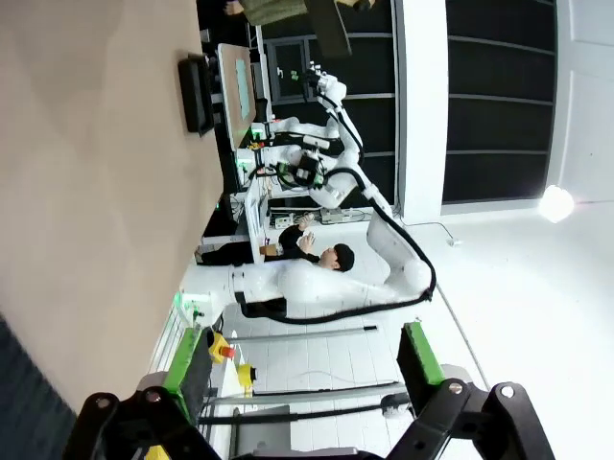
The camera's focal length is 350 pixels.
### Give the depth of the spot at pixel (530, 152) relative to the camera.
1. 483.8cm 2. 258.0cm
1.

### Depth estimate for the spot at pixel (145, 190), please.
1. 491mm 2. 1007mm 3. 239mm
1.

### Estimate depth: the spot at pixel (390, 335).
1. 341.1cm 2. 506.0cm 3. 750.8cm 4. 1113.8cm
1.

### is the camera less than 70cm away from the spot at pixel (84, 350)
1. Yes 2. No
1.

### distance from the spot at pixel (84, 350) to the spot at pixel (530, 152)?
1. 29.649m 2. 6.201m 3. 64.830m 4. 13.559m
2.

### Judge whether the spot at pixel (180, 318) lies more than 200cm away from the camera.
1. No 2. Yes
1.

